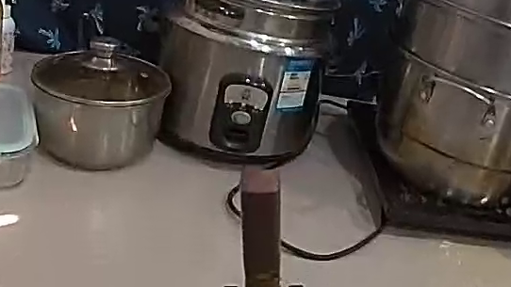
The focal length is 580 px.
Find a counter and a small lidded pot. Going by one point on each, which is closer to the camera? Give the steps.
Counter: pixel (121, 238), depth ≈ 62.5 cm
Small lidded pot: pixel (99, 103), depth ≈ 68.8 cm
Depths: 62.5 < 68.8
Closer: counter
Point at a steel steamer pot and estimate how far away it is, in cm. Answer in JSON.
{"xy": [498, 69], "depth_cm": 66.0}
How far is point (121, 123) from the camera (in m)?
0.718
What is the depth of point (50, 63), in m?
0.730
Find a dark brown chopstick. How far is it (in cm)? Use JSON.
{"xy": [262, 257], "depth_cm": 10.6}
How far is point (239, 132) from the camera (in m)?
0.774
